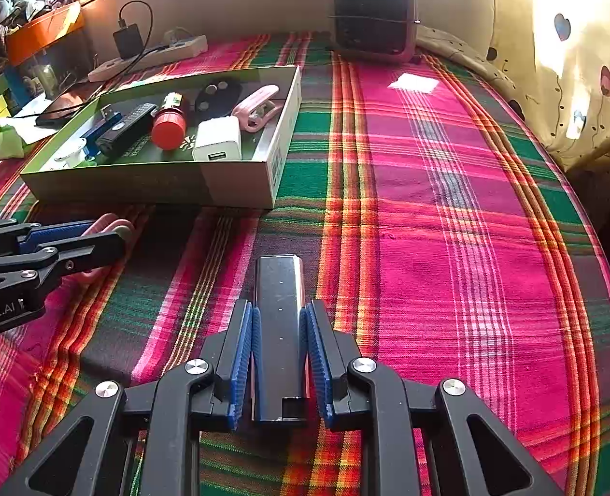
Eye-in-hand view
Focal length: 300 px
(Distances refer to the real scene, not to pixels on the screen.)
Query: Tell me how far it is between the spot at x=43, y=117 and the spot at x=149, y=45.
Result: About 34 centimetres, straight-line.
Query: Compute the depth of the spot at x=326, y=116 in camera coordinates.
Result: Roughly 24 centimetres.
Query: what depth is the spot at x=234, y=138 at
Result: That's 19 centimetres.
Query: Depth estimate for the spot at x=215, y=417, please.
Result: Depth: 6 centimetres.
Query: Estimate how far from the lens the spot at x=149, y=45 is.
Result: Around 49 centimetres.
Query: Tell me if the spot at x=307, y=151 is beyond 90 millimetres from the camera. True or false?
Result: True
